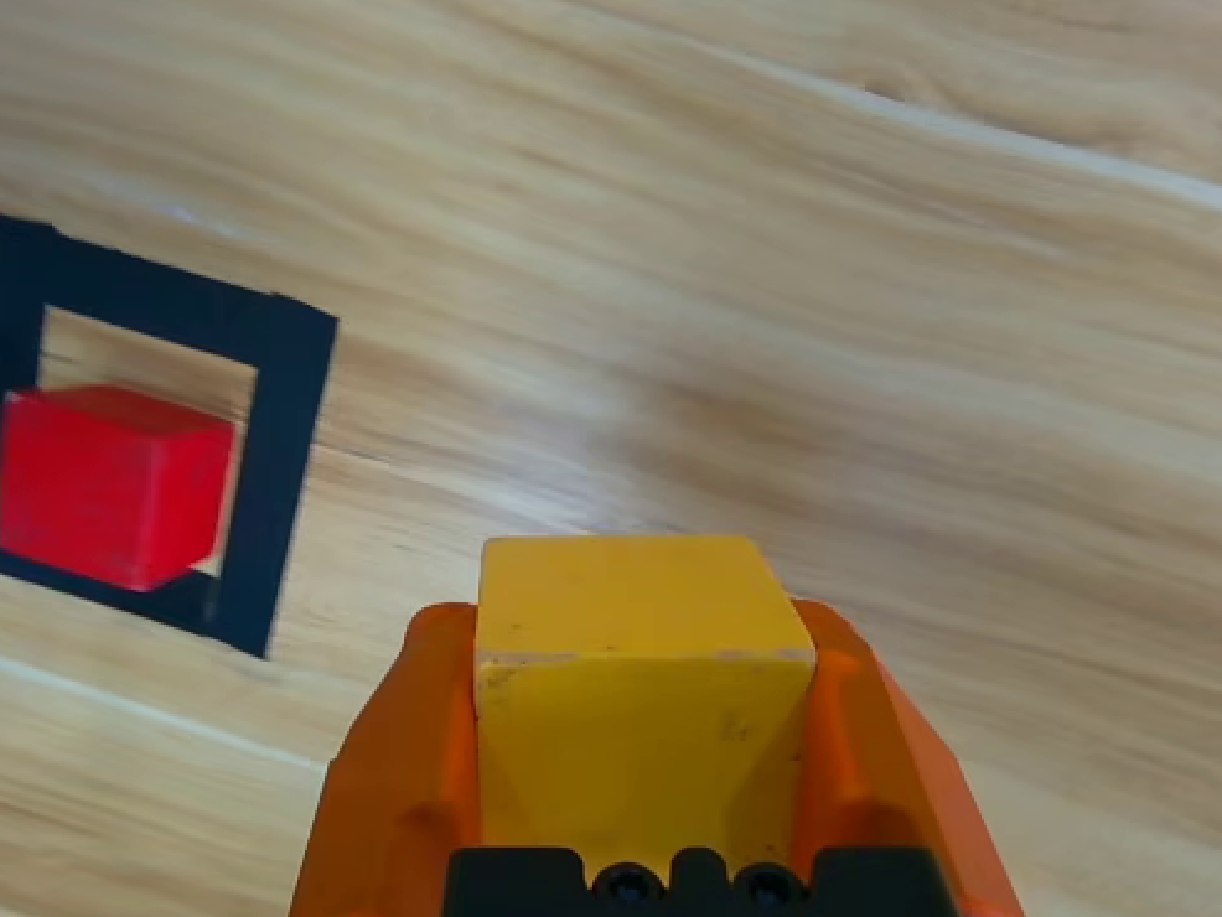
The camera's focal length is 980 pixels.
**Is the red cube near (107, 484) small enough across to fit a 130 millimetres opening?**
yes

